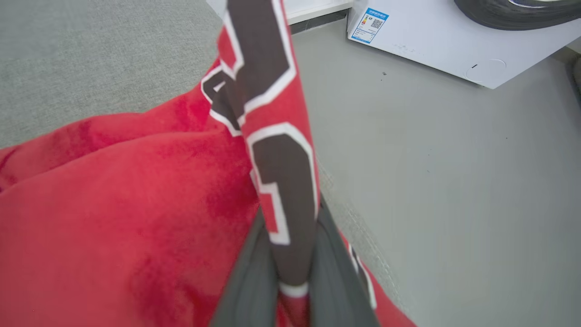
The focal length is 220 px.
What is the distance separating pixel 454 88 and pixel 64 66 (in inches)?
35.32

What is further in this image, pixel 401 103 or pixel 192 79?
pixel 401 103

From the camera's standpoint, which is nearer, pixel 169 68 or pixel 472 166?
pixel 169 68

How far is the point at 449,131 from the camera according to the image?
24.73 inches

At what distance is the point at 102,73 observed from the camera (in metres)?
0.170

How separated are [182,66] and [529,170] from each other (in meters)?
0.910

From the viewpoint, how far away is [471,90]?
2.318 ft

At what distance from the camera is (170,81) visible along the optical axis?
0.183m

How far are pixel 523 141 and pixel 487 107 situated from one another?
14.8 cm

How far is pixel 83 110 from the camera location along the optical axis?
6.08 inches

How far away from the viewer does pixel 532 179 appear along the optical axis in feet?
1.993

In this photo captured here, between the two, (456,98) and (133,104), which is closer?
(133,104)

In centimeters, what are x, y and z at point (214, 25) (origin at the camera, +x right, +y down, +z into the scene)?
(-7.9, -14.2, 22.9)

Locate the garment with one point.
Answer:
(114, 218)

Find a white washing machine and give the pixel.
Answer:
(454,41)

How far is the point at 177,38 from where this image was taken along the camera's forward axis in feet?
0.677

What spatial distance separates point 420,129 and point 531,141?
393mm

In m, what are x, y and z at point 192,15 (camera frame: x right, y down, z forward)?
(-0.102, -0.153, 0.230)

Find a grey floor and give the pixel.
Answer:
(454,181)

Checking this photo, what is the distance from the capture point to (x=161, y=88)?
0.178 m
